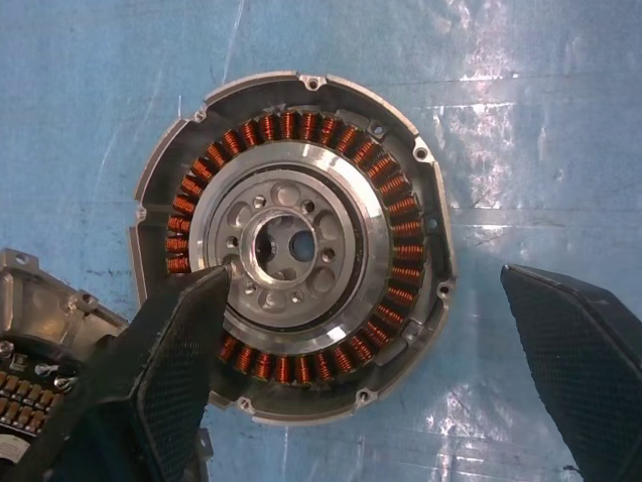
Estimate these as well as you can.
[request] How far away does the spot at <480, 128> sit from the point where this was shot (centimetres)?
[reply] About 12.4 cm
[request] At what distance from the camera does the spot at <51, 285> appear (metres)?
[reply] About 0.097 m
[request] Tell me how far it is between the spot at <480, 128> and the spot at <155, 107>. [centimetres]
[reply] About 12.0 cm
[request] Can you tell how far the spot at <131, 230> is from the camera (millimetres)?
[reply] About 120 mm
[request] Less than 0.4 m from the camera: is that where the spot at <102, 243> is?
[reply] Yes
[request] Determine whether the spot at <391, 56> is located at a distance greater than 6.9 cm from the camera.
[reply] Yes
